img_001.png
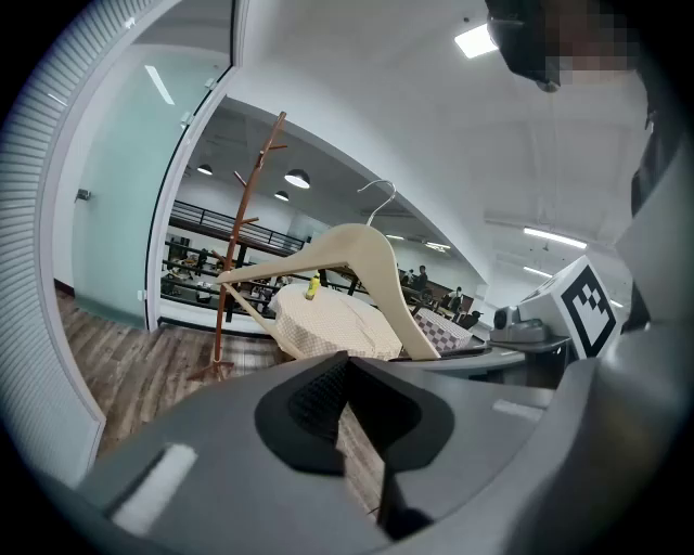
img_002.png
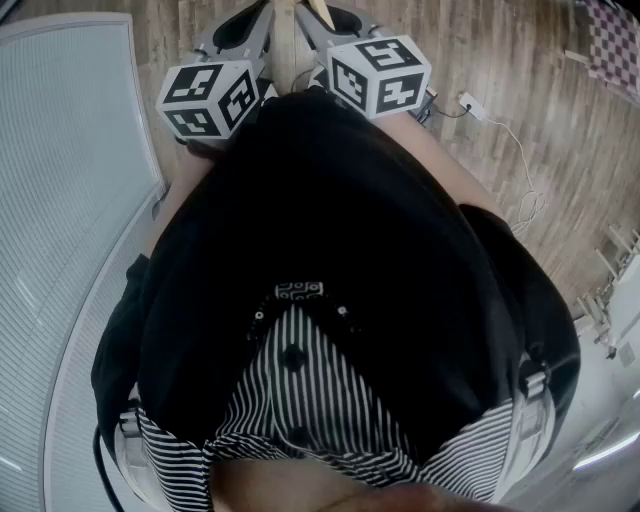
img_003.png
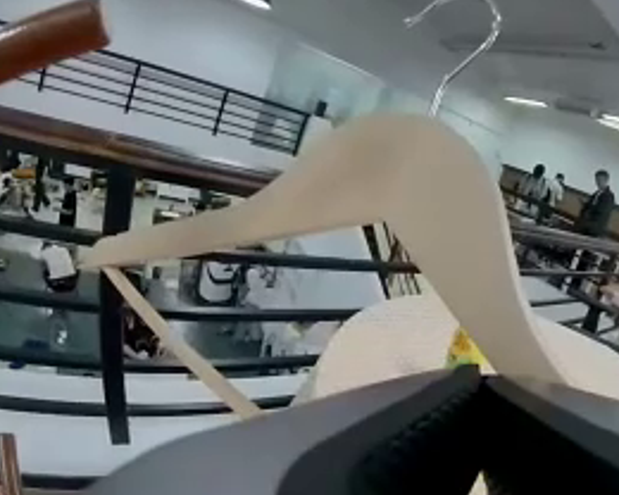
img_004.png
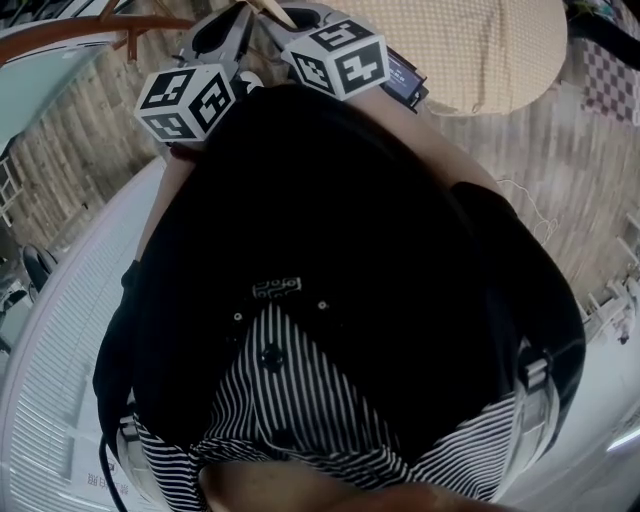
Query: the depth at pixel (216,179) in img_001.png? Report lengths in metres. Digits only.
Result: 4.60
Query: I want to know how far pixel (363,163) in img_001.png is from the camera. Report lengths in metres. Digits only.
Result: 1.67
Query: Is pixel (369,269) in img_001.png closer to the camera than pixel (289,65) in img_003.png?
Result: yes
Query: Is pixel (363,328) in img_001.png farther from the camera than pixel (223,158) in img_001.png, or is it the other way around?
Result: pixel (223,158) in img_001.png
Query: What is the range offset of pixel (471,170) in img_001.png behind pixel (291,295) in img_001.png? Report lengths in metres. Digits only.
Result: 1.23
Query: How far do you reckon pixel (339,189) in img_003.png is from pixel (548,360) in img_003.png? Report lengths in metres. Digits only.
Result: 0.11
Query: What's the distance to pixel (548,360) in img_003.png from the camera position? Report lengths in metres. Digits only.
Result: 0.10
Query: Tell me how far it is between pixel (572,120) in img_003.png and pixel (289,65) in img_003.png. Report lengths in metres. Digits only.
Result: 5.73
